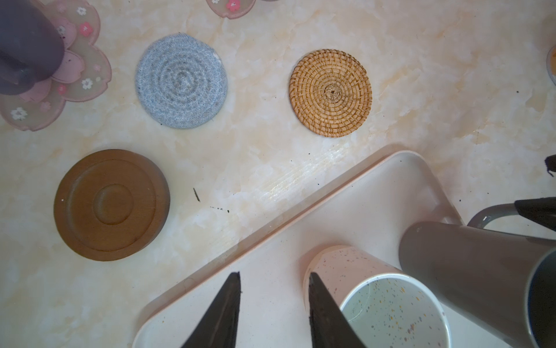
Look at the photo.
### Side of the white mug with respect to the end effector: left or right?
right

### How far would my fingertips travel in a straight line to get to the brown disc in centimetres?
20.8

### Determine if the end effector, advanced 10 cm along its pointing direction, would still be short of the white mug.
No.

